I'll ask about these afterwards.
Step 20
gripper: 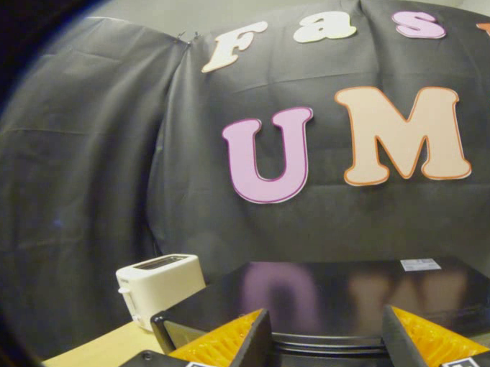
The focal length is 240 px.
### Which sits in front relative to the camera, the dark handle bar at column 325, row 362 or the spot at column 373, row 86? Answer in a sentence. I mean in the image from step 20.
It looks like the dark handle bar at column 325, row 362 is nearer.

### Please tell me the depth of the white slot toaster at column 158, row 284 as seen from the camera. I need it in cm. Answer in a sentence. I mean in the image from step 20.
It's roughly 42.9 cm from the lens.

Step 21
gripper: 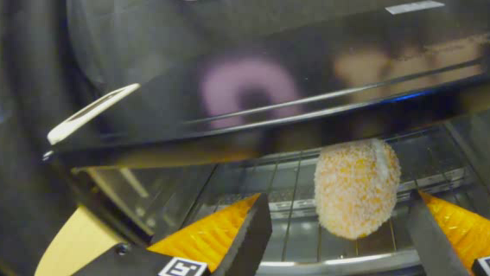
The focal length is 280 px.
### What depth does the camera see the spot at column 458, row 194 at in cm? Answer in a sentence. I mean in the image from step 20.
The depth is 41.9 cm.

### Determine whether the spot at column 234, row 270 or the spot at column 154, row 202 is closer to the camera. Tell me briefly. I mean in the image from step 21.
Closer: the spot at column 234, row 270

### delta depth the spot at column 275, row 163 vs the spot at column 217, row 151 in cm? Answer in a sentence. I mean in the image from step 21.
I'd say 23.0 cm.

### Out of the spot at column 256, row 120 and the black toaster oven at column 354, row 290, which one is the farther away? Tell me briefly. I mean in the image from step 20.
The spot at column 256, row 120, by depth.

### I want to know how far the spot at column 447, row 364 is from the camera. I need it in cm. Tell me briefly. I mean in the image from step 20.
3.3 cm, roughly.

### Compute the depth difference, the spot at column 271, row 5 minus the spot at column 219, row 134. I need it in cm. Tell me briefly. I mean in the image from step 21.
43.1 cm more distance.

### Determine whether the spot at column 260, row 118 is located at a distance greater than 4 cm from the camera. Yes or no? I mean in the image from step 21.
Yes

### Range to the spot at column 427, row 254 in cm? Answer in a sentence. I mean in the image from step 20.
I'd say 44.6 cm.

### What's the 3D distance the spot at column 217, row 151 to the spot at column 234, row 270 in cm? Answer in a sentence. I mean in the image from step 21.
The distance is about 5.3 cm.

